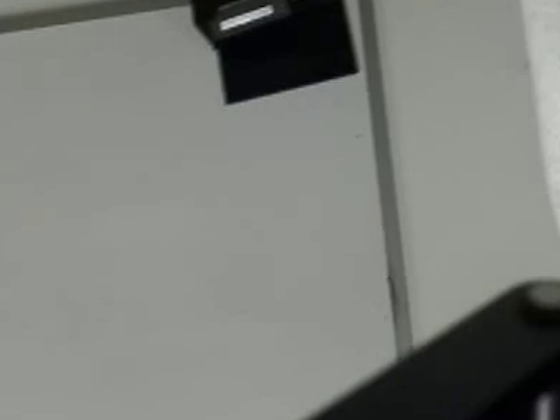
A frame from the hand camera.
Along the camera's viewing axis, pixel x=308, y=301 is 1.59 m out.
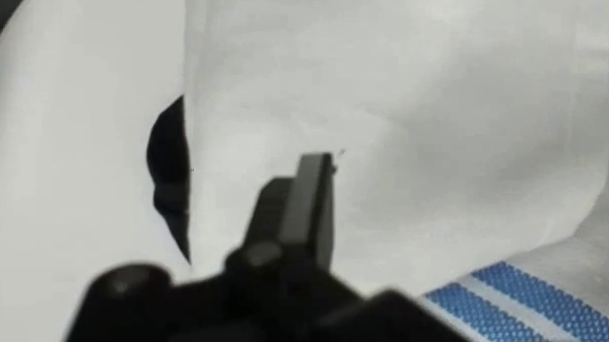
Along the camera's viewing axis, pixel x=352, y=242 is 0.23 m out.
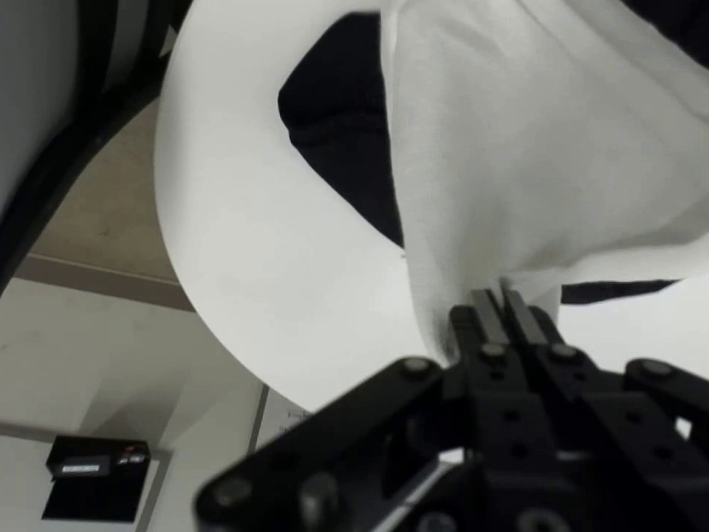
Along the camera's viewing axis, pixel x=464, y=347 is 0.14 m out.
